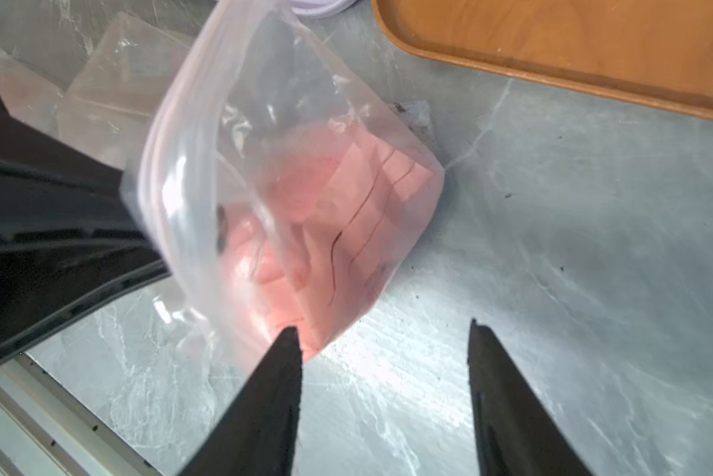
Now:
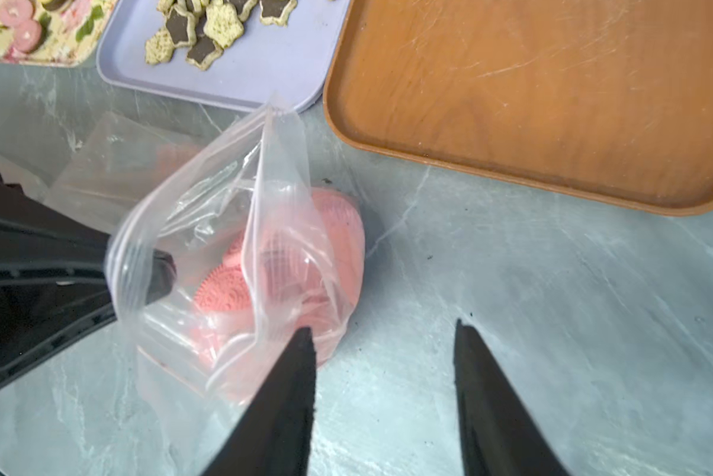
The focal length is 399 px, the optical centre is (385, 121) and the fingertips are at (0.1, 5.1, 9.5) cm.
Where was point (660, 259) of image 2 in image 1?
out of view
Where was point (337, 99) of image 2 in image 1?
out of view
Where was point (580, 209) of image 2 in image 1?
out of view
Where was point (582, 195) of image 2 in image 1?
out of view
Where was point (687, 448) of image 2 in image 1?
out of view
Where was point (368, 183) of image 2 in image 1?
[429, 101]
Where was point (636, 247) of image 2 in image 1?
out of view
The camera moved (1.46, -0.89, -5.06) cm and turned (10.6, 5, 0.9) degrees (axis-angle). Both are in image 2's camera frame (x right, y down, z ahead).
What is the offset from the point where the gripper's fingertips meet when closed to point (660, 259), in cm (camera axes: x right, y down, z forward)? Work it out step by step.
Match in image 1: out of view, so can't triangulate
Estimated depth ≈ 18.6 cm
Right of the camera ≈ 12.9 cm
Down from the camera ≈ 6.0 cm
From the fingertips = (right, down, depth) − fingertips = (12.9, 6.0, 18.6) − (0.1, 5.1, 9.5) = (12.8, 0.9, 9.1) cm
Would the fingertips close on that exact spot? no
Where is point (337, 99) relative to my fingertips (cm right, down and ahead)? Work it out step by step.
Match in image 1: out of view, so can't triangulate
Estimated depth ≈ 26.0 cm
Right of the camera = (x − centre x) × depth / focal length = (337 − 385) × 26.0 / 399 = -3.1 cm
Down from the camera = (y − centre y) × depth / focal length = (99 − 121) × 26.0 / 399 = -1.4 cm
From the fingertips = (right, down, depth) − fingertips = (-3.1, -1.4, 26.0) − (0.1, 5.1, 9.5) = (-3.2, -6.5, 16.5) cm
Would the fingertips close on that exact spot? no
